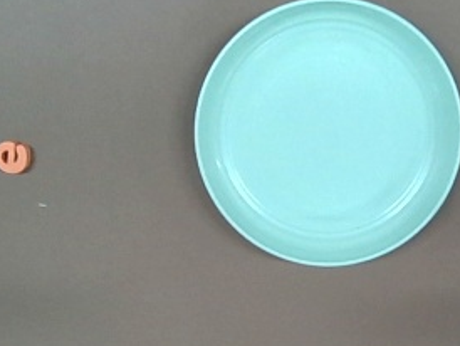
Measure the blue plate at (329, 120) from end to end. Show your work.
Actual size ≈ 19.7 cm
Opposite edges: (234, 226), (424, 36)
Size in the image = sqrt((424 - 234)^2 + (226 - 36)^2) = 269 px
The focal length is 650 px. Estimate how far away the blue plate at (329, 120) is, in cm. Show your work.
Depth = focal length * actual size / size in the image = 650 * 19.7 / 269 = 47.6 cm
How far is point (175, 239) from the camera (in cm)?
52.6
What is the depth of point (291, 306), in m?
0.540
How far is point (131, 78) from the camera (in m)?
0.491
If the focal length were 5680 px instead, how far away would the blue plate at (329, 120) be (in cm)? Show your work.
Depth = focal length * actual size / size in the image = 5680 * 19.7 / 269 = 416.0 cm
